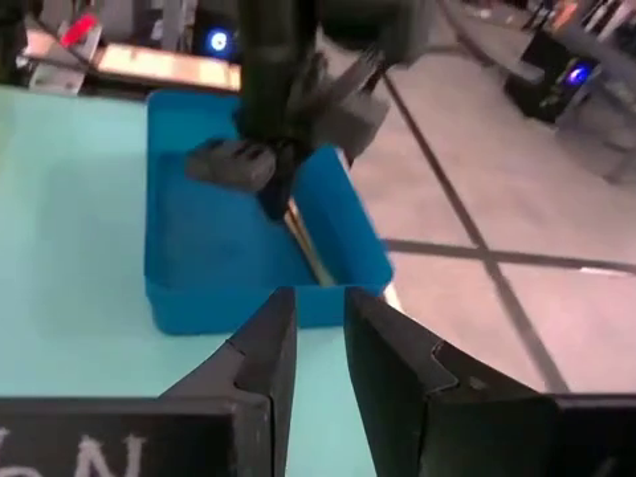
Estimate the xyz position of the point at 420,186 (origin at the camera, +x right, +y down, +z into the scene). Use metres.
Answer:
(0.503, -0.260, 2.179)

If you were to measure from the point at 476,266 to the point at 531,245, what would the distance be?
412mm

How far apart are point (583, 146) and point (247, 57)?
339.8cm

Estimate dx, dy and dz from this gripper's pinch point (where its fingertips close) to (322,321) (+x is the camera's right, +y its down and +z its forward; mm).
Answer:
(1, 48, 236)

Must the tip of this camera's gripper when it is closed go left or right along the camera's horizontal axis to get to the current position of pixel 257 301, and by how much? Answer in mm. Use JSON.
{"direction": "left", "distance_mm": 44}

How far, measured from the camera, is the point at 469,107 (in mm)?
3045

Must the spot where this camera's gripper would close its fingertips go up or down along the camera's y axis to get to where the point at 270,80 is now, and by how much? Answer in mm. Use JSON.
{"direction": "up", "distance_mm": 129}

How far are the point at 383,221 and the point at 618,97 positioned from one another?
2.475 m

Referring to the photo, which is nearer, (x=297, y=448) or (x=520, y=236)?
(x=297, y=448)

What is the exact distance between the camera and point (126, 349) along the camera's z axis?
30.1 cm

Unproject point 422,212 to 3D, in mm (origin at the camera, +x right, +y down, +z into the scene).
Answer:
(471, -119, 2016)

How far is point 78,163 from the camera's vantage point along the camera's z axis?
16.36 inches

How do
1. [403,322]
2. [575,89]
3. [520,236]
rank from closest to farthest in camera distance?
[403,322] < [520,236] < [575,89]

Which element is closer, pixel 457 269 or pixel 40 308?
pixel 40 308

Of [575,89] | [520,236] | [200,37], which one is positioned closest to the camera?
[200,37]

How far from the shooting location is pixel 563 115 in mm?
3363

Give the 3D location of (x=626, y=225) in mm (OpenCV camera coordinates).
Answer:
(1675, -69, 2460)

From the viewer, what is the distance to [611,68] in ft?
9.562

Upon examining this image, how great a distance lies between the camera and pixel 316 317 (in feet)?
1.111

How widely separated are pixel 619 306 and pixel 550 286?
1.040 ft

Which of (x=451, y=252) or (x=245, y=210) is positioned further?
(x=451, y=252)

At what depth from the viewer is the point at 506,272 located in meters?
1.881

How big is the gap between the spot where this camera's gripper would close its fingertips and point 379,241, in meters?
0.252

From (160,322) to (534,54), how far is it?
3.622m

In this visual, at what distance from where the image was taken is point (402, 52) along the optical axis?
10.41 inches

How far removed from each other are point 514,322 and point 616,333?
47.7cm

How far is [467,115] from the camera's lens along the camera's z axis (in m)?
2.940
